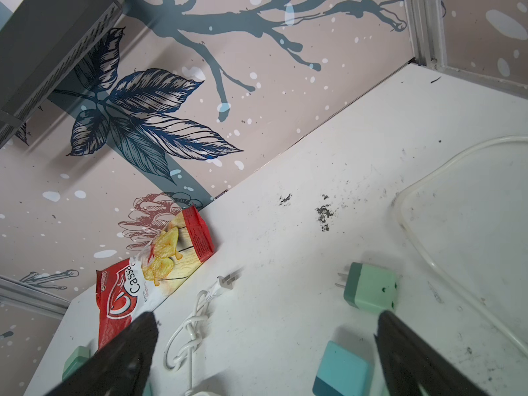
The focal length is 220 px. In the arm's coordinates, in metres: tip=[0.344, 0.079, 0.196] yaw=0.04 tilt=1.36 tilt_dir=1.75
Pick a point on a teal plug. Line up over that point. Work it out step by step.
Teal plug: at (342, 372)
Going straight down, the gripper lands at: (381, 394)
Gap right in the picture ≈ -0.023 m
Gap up in the picture ≈ 0.013 m
Picture right, in the arm's axes = (cos(yaw), sin(yaw)) = (cos(0.04), sin(0.04)) = (0.999, 0.040)
Picture up, in the arm's axes = (-sin(yaw), cos(yaw)) = (-0.040, 0.999)
Move = gap right × picture right + gap up × picture up = -0.023 × (0.999, 0.040) + 0.013 × (-0.040, 0.999) = (-0.023, 0.012) m
Target = tip + move = (0.344, 0.079) + (-0.023, 0.012) = (0.321, 0.091) m
Distance to move = √((-0.023)² + 0.012²) = 0.026 m
Already lined up (within 0.02 m)? 0.026 ≥ 0.02, so no
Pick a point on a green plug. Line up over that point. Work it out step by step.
Green plug: at (370, 288)
Going straight down, the gripper lands at: (381, 394)
Gap right in the picture ≈ 0.024 m (measured parallel to the ground, though from here the point appears left of the landing spot)
Gap up in the picture ≈ 0.073 m
Picture right, in the arm's axes = (cos(yaw), sin(yaw)) = (cos(0.04), sin(0.04)) = (0.999, 0.040)
Picture up, in the arm's axes = (-sin(yaw), cos(yaw)) = (-0.040, 0.999)
Move = gap right × picture right + gap up × picture up = 0.024 × (0.999, 0.040) + 0.073 × (-0.040, 0.999) = (0.021, 0.074) m
Target = tip + move = (0.344, 0.079) + (0.021, 0.074) = (0.365, 0.153) m
Distance to move = √(0.021² + 0.074²) = 0.077 m
Already lined up (within 0.02 m)? 0.077 ≥ 0.02, so no
